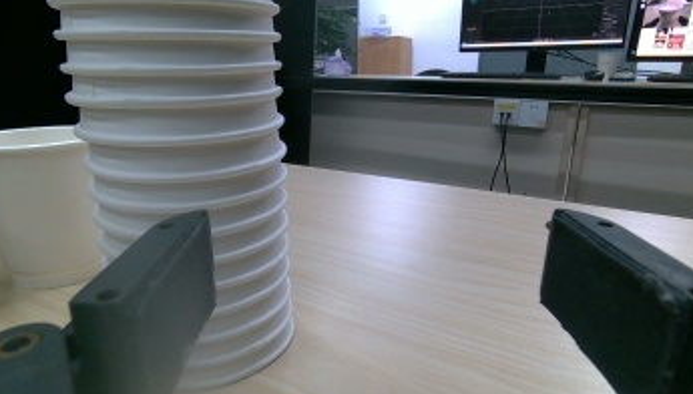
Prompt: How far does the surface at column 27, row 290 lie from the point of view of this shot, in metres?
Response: 0.267 m

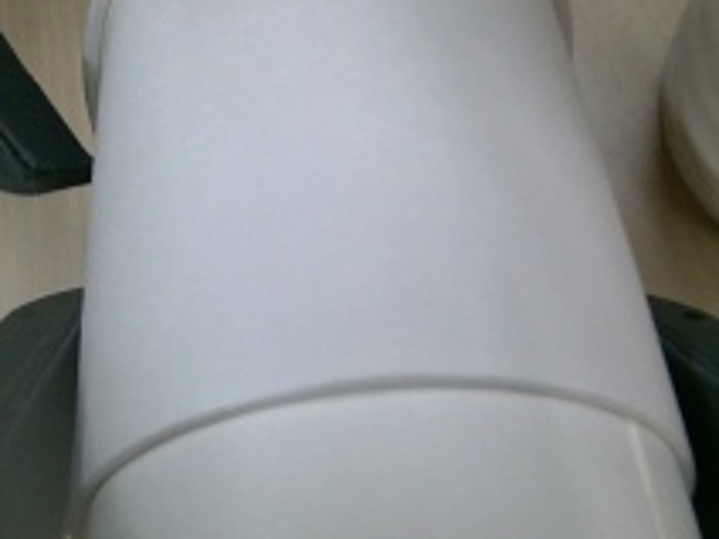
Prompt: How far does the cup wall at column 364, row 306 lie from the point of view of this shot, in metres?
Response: 0.058 m

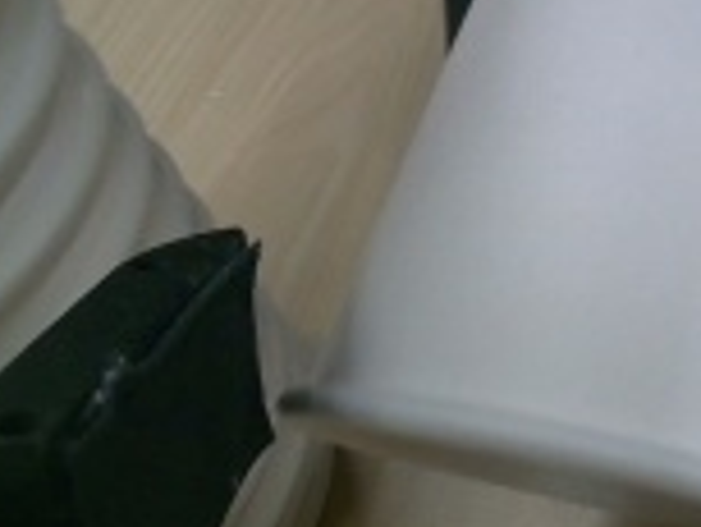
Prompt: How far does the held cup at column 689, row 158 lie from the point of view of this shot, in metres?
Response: 0.088 m

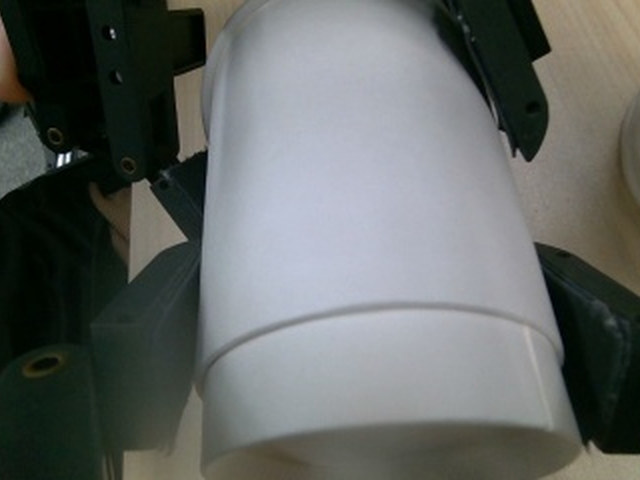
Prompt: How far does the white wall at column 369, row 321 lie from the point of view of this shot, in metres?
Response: 0.052 m

